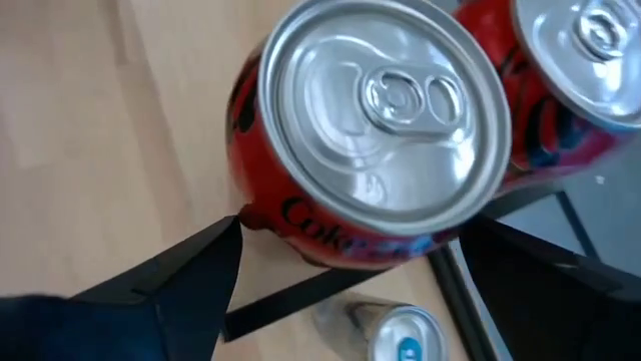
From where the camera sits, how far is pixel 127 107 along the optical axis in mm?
317

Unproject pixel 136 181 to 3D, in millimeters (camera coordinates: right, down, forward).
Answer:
(-170, 2, 303)

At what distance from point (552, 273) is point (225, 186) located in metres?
0.29

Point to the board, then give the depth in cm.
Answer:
[111, 120], 31.1 cm

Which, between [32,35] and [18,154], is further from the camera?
[32,35]

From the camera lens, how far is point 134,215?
0.967ft

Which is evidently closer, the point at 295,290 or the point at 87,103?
the point at 295,290

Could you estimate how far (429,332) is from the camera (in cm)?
19.7

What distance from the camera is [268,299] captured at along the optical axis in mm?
138

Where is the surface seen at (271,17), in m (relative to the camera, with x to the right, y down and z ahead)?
(-0.056, -0.190, 0.382)

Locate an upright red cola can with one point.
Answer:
[376,100]

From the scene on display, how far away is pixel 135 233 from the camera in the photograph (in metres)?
0.29

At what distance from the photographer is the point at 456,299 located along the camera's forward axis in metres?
0.34

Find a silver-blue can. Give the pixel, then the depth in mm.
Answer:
[396, 336], 191 mm

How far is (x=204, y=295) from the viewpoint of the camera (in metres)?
0.08

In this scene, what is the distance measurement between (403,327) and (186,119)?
0.891ft

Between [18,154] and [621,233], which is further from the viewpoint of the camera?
[621,233]

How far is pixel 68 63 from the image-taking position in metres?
0.31

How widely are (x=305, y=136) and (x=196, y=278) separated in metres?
0.04

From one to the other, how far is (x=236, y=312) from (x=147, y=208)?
0.21 metres
